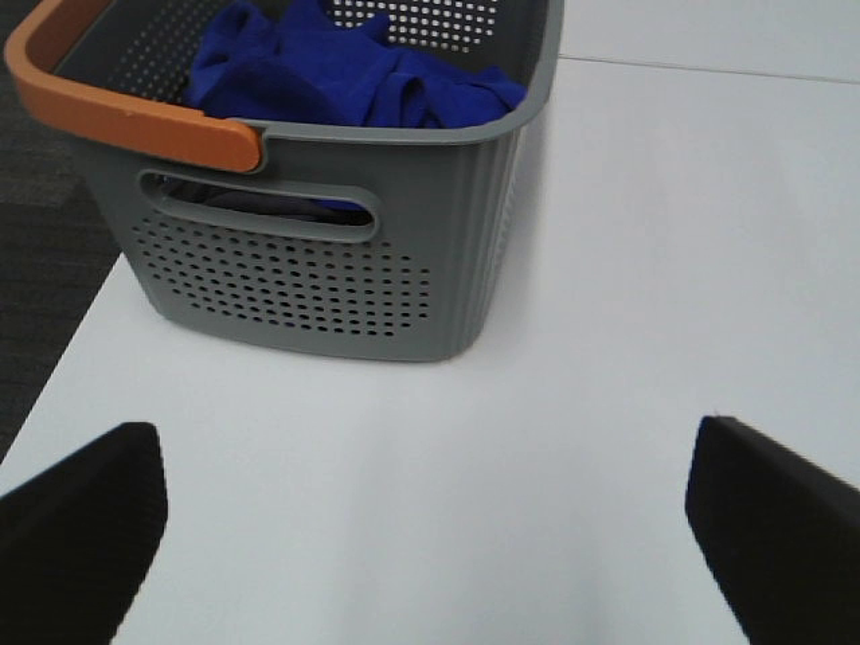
> What translation, sideways and vertical only, points the jaws at the towel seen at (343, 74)?
A) 55 mm right / 49 mm up B) 55 mm left / 49 mm down C) 55 mm right / 49 mm down D) 55 mm left / 49 mm up
D
> Is the pointing axis of your fingers within 40 mm of the grey perforated basket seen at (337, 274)?
A) Yes B) No
B
> Relative to my gripper, is the orange handle on the left or the right?
A) right B) left
B
> Report the depth value at the grey perforated basket.
A) 610 mm B) 359 mm
B
> would 1000 mm of forward travel leave the gripper short of the towel
A) Yes B) No
B
> Would a 100 mm advance of the TCP along its approach vector fall short of the orange handle?
A) No B) Yes
B
